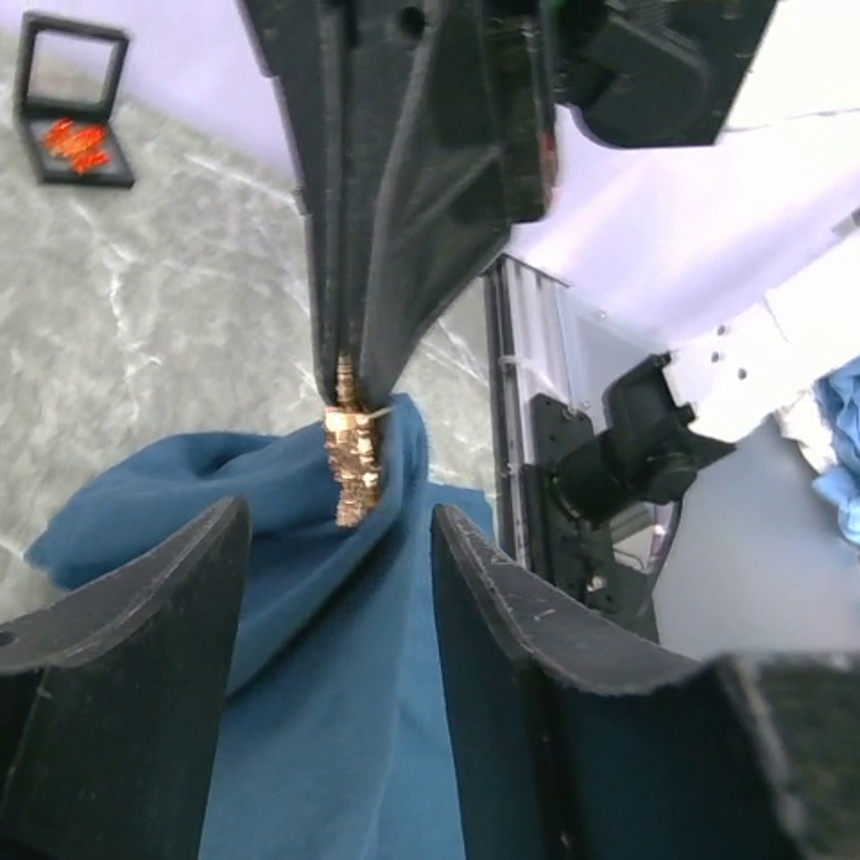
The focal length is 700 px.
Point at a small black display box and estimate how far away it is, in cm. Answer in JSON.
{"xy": [67, 133], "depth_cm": 51.0}
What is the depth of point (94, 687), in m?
0.067
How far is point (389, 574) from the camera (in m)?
0.163
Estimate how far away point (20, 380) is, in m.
0.405
